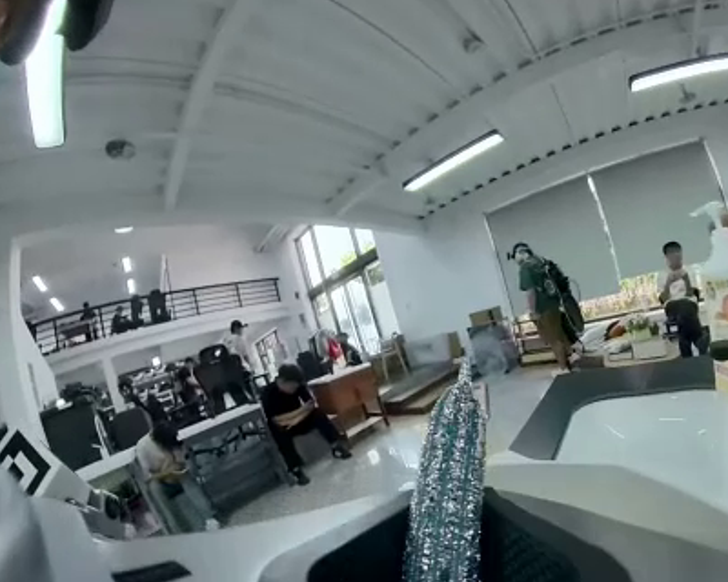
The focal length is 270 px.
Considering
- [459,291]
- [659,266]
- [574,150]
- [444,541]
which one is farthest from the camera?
[459,291]

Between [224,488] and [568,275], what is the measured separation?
4.611 metres

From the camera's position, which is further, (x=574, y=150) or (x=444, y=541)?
(x=574, y=150)

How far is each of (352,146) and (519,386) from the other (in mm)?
3063

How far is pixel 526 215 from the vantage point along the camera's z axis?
350.0 cm

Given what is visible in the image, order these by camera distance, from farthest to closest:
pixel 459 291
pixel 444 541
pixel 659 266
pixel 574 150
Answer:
pixel 459 291 > pixel 574 150 > pixel 659 266 > pixel 444 541

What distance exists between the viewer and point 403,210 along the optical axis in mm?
4400

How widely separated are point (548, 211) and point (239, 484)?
4.821m

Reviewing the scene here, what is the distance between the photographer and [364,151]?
2846 mm

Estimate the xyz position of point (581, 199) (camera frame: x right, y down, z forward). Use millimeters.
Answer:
(2719, -1383, 2896)

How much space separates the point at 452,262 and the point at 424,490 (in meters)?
4.587

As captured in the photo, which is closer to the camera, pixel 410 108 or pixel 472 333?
pixel 410 108

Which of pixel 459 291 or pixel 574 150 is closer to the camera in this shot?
pixel 574 150

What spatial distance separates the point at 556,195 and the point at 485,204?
1.071 metres

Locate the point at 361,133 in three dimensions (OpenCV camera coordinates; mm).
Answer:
(-86, -1470, 2565)

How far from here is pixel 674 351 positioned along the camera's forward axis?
909 mm

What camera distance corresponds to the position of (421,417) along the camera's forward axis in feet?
9.047

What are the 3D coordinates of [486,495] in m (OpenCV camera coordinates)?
(0.034, 0.062, 0.062)

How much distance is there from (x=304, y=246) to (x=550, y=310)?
15.806ft

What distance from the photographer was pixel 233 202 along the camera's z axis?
2.873 m

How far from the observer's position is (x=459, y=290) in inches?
169.96

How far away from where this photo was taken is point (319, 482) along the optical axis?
207.1 cm

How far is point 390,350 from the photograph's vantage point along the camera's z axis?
15.617 ft
